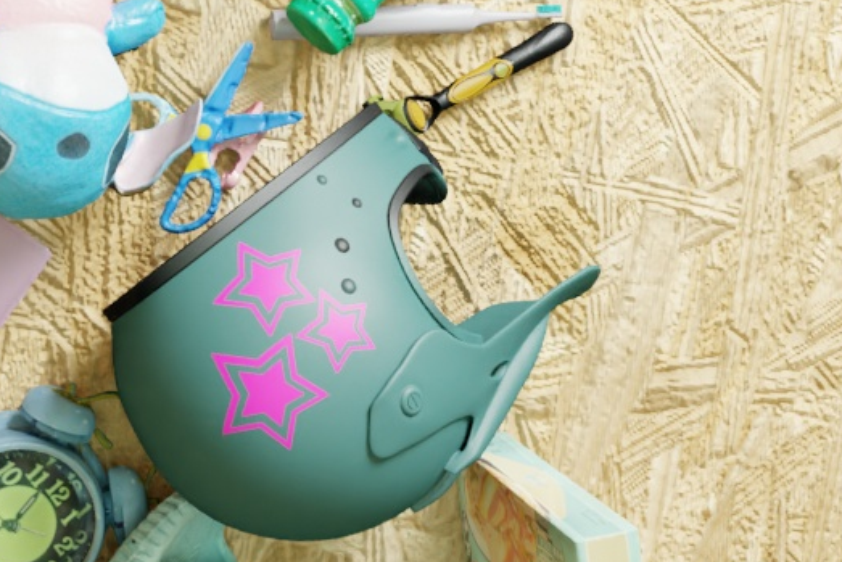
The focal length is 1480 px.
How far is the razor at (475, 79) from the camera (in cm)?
93.1
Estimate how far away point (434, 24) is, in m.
0.91
